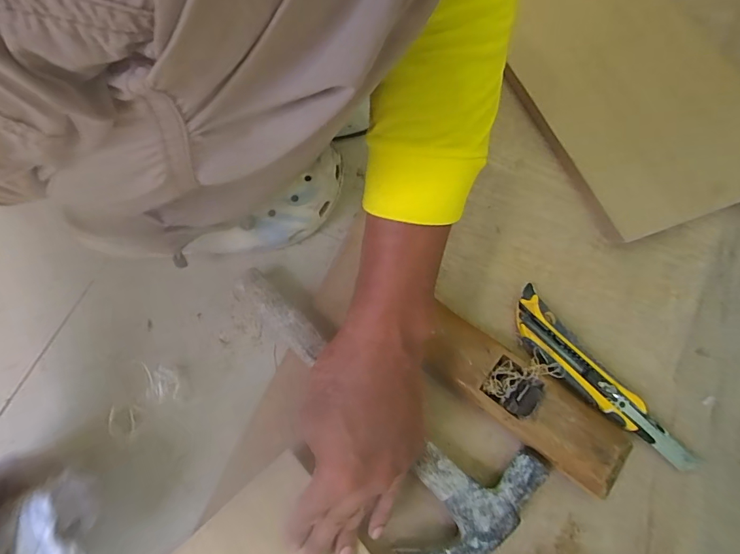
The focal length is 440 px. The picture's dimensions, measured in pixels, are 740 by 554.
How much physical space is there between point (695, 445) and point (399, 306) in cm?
33.0

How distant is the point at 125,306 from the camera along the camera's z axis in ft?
1.43

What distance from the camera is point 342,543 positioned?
0.34m

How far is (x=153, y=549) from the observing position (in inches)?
14.39

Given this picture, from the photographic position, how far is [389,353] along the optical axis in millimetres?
287

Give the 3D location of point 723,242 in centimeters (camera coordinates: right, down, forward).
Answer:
(37.9, -3.7, 47.4)

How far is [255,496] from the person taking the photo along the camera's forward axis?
1.163 ft

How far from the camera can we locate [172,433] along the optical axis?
1.282ft

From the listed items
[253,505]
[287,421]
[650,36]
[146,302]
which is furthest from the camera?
[650,36]

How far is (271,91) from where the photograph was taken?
0.435 feet

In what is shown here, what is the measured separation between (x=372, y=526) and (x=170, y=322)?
0.26 meters

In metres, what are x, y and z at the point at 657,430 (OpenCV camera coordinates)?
(0.258, 0.138, 0.398)

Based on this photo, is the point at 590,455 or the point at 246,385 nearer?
the point at 590,455

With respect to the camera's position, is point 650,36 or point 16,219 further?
point 650,36

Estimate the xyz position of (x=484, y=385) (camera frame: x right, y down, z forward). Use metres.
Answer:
(0.099, 0.094, 0.385)

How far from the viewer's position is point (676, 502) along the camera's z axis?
38.7 cm

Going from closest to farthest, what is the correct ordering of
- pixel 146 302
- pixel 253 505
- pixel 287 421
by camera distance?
pixel 253 505
pixel 287 421
pixel 146 302

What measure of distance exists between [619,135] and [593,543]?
1.347 feet

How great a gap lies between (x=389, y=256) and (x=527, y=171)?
0.30 m

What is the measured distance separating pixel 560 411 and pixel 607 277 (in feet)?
0.52

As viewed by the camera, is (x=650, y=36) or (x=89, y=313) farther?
(x=650, y=36)

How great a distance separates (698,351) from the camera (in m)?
0.44

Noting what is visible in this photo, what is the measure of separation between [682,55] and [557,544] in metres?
0.54
